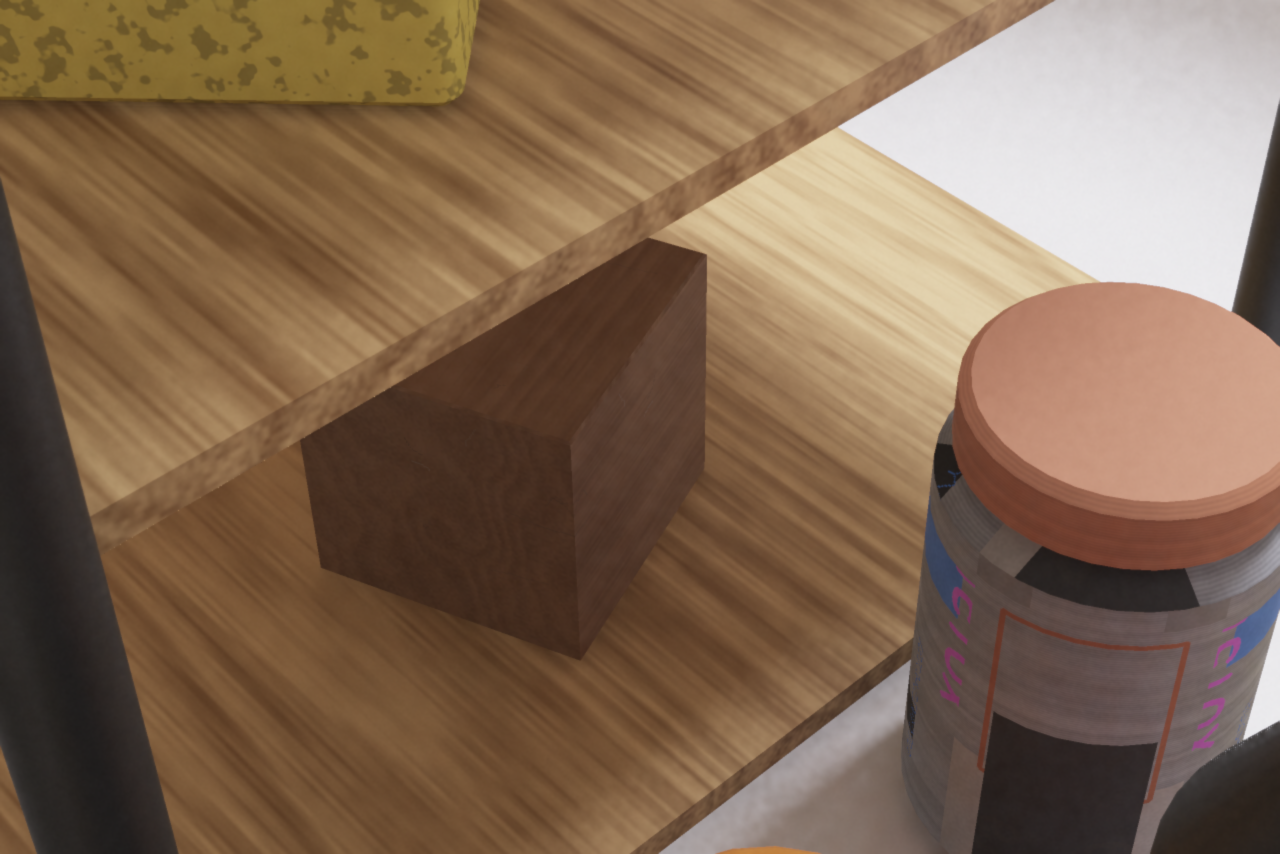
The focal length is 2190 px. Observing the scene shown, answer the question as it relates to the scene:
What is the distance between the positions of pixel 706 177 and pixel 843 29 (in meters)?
0.041

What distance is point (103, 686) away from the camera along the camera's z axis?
0.265 meters

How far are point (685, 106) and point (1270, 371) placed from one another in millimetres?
107

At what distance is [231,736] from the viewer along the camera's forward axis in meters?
0.424

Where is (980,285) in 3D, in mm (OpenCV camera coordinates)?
(81, -34, 520)

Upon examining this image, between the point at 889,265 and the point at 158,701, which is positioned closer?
the point at 158,701

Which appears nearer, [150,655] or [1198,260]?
[150,655]

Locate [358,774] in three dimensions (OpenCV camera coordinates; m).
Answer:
(-0.054, 0.066, 0.417)

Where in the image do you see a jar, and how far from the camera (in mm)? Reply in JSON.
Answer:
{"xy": [1093, 569], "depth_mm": 343}

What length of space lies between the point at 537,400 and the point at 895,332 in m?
0.132

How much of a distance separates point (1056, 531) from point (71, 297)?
15.2 centimetres

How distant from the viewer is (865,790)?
1.382 feet

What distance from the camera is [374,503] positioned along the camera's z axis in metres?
0.433

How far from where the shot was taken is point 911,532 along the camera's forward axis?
462 mm

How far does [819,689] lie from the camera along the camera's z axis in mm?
431

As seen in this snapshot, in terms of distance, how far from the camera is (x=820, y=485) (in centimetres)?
47.2

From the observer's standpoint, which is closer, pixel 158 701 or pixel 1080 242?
pixel 158 701

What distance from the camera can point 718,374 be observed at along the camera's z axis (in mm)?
499
